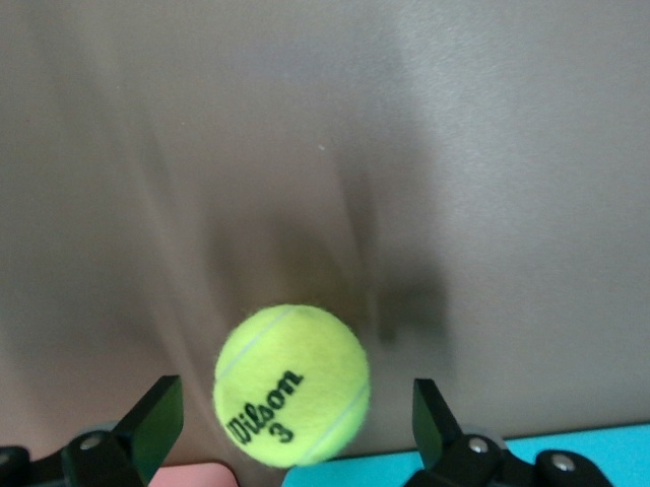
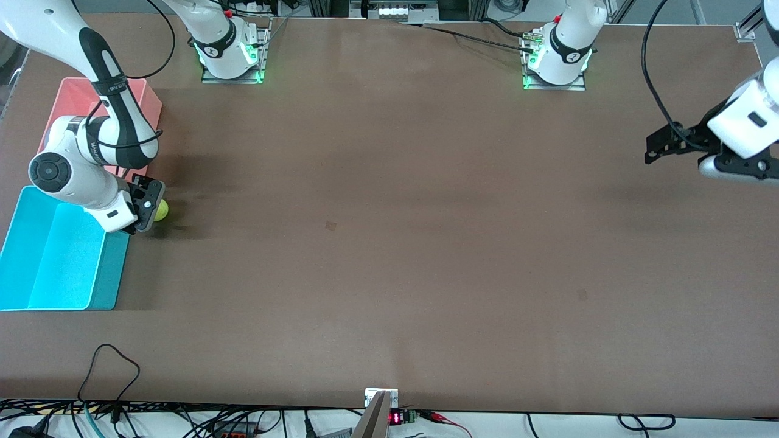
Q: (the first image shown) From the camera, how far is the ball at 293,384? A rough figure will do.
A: around 5 in
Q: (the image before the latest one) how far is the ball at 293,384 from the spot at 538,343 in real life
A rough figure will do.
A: around 5 in
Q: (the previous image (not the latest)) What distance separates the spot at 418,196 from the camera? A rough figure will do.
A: around 7 in
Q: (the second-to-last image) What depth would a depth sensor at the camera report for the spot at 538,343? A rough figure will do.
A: around 7 in
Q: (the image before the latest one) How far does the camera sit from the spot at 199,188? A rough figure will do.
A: around 7 in
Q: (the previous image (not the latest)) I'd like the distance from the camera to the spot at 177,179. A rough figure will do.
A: around 7 in
